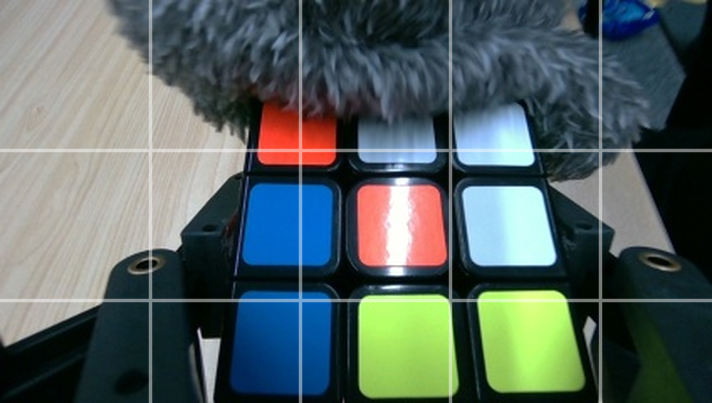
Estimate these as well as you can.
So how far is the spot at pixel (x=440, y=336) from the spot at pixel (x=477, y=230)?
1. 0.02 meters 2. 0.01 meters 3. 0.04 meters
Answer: 1
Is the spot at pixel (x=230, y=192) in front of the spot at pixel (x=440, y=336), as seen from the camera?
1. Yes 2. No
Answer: 2
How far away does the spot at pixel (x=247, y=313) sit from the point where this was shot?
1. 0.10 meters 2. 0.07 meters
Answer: 2
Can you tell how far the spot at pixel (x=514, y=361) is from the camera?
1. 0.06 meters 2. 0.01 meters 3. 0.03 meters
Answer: 1
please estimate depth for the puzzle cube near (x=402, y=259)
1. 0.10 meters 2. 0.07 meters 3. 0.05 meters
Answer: 2
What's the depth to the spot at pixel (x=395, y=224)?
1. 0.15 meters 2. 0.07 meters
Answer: 2
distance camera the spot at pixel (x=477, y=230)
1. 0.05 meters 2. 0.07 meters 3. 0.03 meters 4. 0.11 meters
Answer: 2
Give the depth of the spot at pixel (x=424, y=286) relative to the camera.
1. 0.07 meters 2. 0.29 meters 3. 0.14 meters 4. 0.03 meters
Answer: 1
